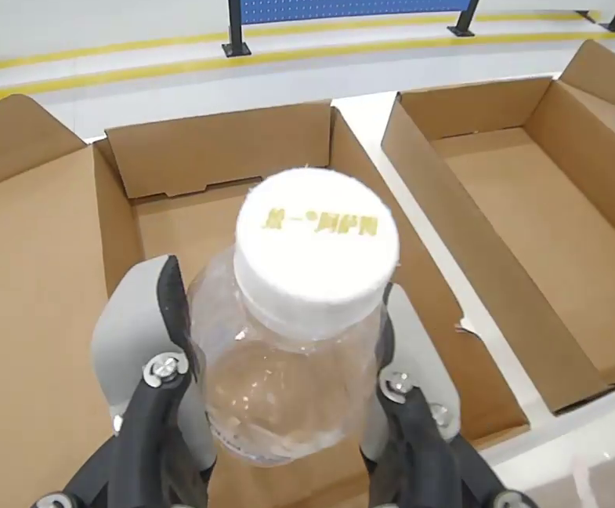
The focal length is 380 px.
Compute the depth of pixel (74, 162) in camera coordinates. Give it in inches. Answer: 11.8
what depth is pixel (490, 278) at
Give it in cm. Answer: 31.2
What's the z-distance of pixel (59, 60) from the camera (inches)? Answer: 76.6
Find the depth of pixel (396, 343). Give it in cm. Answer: 10.3
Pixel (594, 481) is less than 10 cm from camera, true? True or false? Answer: false
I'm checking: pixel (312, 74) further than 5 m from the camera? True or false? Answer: false
